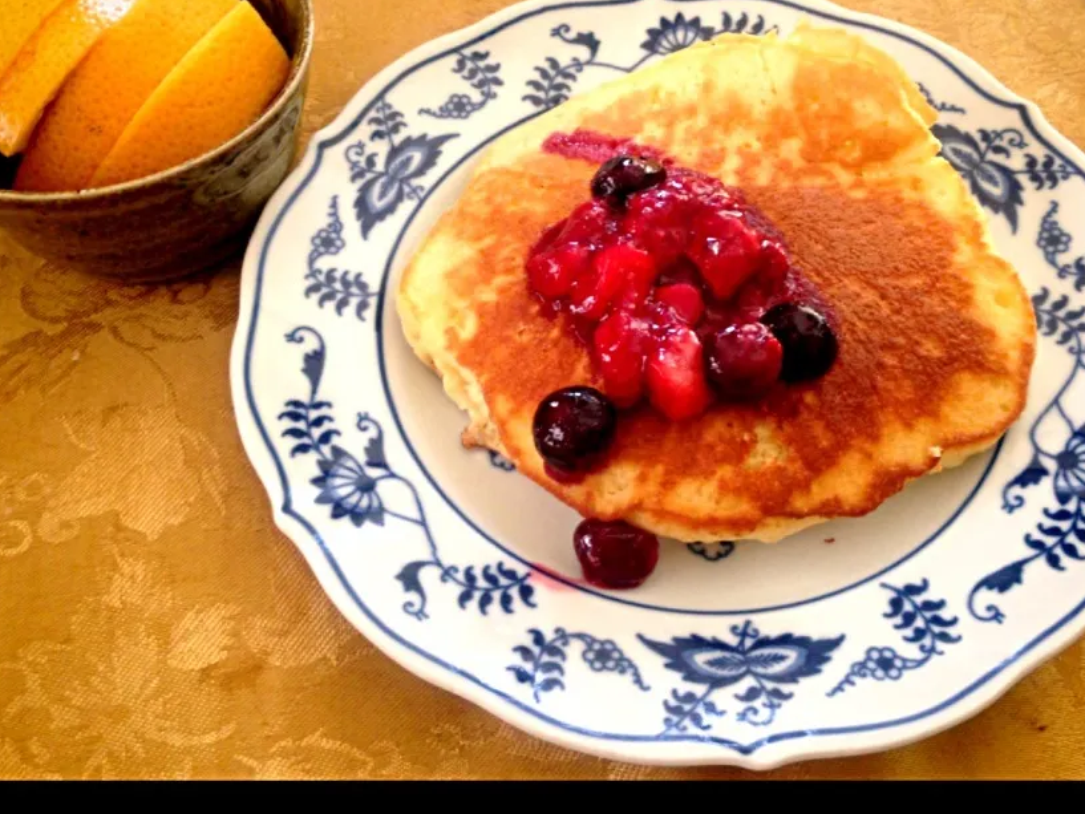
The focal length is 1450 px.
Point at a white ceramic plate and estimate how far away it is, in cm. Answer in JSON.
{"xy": [703, 606], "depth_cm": 34.4}
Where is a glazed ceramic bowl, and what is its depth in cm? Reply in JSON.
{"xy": [201, 183], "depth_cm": 36.1}
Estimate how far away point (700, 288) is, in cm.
36.4
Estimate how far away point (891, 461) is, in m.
0.352
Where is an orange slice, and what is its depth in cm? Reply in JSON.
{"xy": [120, 77], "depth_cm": 36.3}
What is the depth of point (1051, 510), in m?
0.347
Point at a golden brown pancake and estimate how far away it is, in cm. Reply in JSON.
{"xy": [834, 229], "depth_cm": 37.8}
